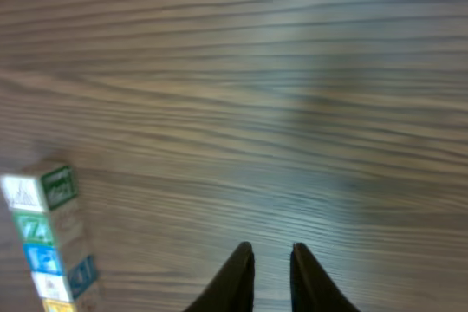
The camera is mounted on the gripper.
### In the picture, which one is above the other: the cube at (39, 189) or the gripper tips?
In the picture, the cube at (39, 189) is above the gripper tips.

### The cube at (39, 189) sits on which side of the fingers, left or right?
Looks like left.

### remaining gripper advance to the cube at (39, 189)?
The cube at (39, 189): 10.2 cm.

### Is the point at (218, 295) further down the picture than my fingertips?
Yes.

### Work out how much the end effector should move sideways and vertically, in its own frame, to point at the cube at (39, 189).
Shift 17.0 cm to the left and 3.7 cm down.

